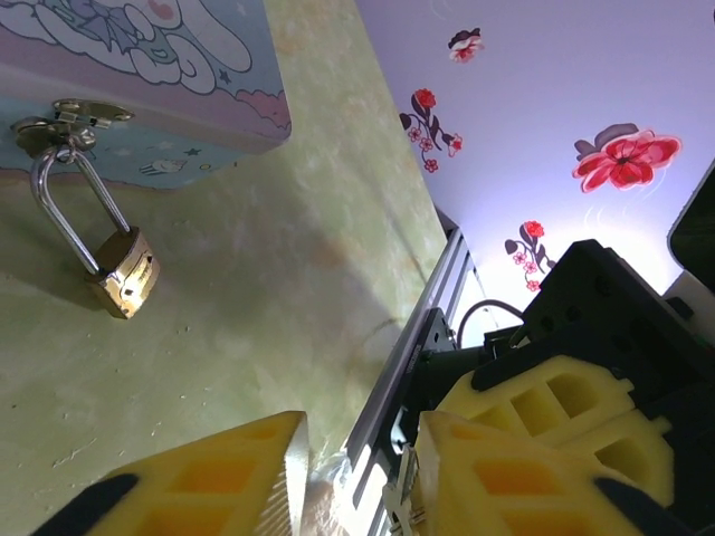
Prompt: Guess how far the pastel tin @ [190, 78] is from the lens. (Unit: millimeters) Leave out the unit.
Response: 152

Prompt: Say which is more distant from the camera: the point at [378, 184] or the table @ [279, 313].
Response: point at [378, 184]

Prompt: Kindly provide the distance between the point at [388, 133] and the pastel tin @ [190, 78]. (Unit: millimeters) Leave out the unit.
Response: 389

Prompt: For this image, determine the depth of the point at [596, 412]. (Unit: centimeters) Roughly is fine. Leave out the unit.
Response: 11

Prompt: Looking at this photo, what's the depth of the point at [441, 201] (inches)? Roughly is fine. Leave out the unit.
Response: 27

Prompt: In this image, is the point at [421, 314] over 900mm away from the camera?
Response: No

